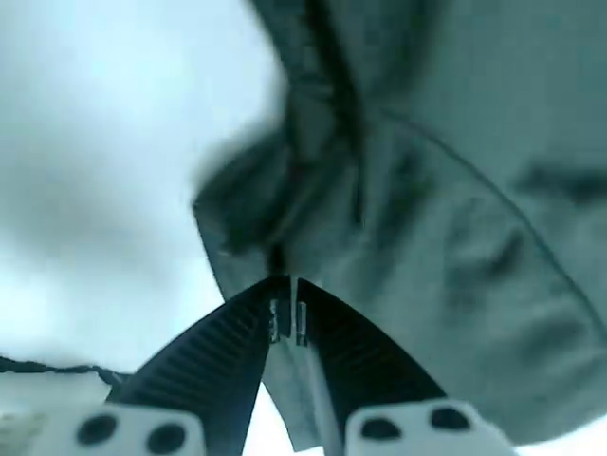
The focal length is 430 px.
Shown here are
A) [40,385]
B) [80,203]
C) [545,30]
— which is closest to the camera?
[545,30]

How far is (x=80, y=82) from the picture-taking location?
0.12 metres

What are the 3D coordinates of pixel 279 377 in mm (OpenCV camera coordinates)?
(-12, 53, 153)

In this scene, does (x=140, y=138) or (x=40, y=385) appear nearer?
(x=140, y=138)

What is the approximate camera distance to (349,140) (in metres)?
0.12

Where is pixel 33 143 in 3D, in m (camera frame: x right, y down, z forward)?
(-0.080, -0.024, 0.122)

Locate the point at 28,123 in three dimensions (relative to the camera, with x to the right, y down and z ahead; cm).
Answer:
(-7.9, -2.9, 12.0)

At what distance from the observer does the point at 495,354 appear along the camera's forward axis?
0.16 m

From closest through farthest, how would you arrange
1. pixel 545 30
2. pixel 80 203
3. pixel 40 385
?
pixel 545 30, pixel 80 203, pixel 40 385

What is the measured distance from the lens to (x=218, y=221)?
0.13 m

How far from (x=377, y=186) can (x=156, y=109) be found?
2.60 inches

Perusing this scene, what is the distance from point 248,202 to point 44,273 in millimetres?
73

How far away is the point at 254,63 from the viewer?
112 mm

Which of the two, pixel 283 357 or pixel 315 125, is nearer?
pixel 315 125

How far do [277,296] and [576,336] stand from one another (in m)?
0.11

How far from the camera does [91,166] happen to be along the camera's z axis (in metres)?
0.12

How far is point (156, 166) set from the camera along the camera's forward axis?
12.4 centimetres

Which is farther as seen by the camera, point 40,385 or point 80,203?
point 40,385

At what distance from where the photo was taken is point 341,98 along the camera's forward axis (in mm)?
116

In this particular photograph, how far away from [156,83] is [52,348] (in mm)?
103

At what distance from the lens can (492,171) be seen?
0.421 ft

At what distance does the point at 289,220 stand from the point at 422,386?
0.06 metres

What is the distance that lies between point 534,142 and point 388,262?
0.183ft
